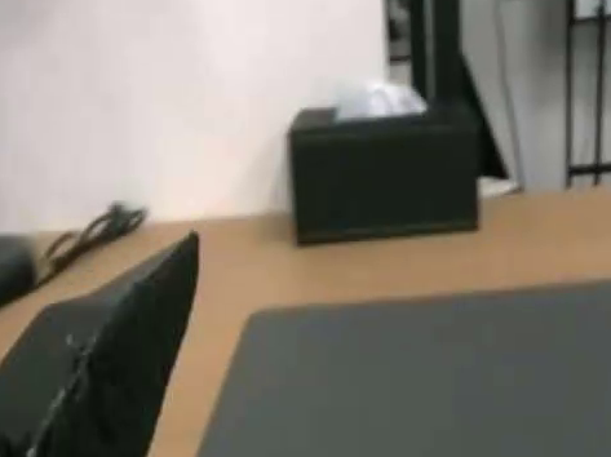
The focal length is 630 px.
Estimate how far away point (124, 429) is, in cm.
10.0
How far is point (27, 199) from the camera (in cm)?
78.8
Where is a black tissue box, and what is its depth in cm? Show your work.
Location: (392, 177)
Edges: (292, 178), (477, 163)
Size in pixels = √((477 − 292)² + (178 − 163)²) = 186 px
True size ≈ 19.6 cm
Depth = focal length × true size ÷ size in pixels = 630 × 19.6 ÷ 186 = 66.4 cm
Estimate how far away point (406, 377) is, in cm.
44.4
